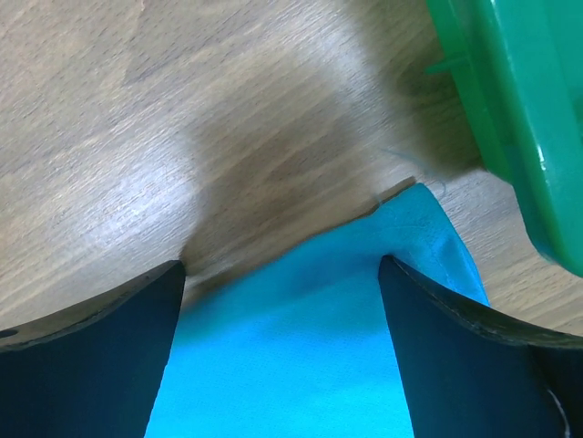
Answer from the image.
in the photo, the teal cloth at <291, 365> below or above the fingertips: below
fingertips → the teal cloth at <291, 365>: 1.9 in
